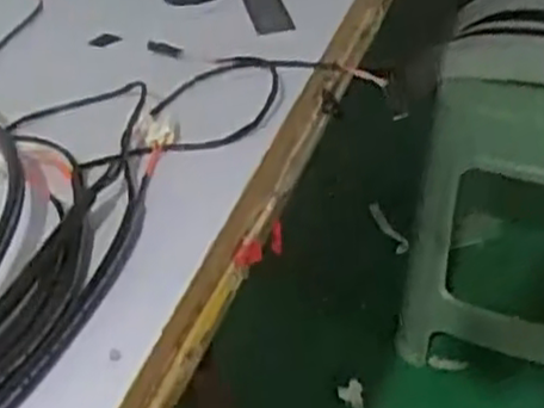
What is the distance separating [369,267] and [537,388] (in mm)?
332

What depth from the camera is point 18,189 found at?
1.358ft

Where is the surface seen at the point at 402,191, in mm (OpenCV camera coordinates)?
(213, -20, 1390)

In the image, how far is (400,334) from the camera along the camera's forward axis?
52.77 inches

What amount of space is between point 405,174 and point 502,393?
38.3 cm

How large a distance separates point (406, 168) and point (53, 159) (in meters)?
0.965

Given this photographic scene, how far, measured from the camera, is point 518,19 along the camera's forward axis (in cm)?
119.0

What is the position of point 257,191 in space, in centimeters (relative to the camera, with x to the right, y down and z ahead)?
(-0.8, -0.6, 43.8)

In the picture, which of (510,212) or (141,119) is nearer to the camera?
(141,119)

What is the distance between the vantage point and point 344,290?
1.428 m

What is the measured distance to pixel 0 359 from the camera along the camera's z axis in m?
0.325

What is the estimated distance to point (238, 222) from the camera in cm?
41.7

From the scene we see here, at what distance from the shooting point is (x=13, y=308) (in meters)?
0.344

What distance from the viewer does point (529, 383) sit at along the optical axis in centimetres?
131.9

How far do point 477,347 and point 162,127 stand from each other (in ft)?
3.159

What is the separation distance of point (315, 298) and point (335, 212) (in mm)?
167

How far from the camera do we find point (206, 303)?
1.239ft

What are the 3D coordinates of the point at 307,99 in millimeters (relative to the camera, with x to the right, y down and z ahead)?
(21, -61, 503)

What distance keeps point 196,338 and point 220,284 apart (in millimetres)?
35
